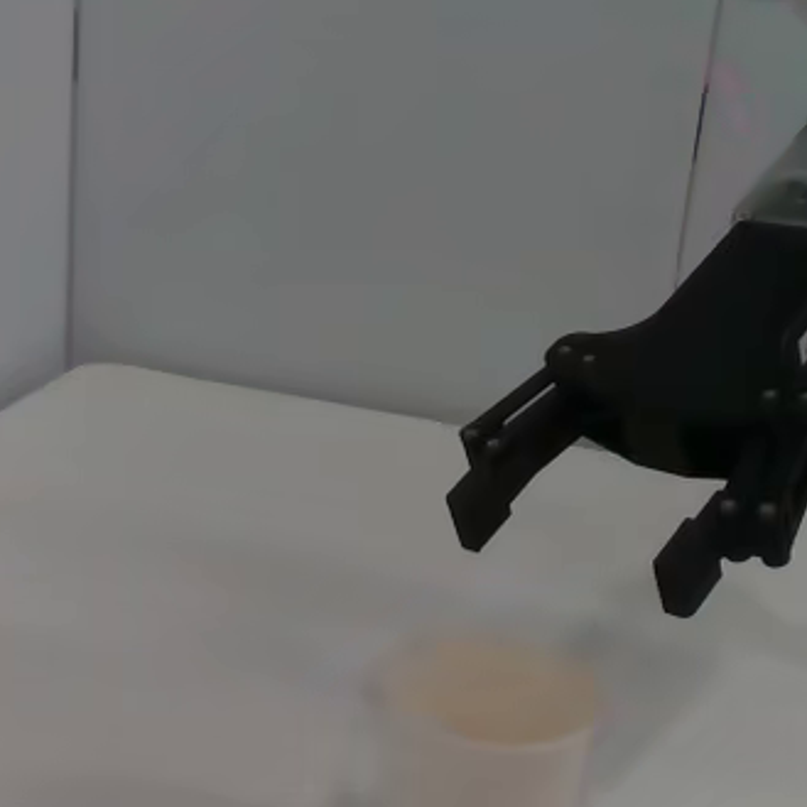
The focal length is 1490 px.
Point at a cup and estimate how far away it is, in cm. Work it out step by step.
Position in the image: (484, 786)
Opposite edges: (381, 793), (577, 793)
Size in the image = 577 - 381 = 196 px
Physical size ≈ 6.0 cm
Depth = focal length · physical size / size in the image = 1490 · 6.0 / 196 = 45.6 cm
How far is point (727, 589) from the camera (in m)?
0.764
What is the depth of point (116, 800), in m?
0.519
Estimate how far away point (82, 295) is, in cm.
97.4
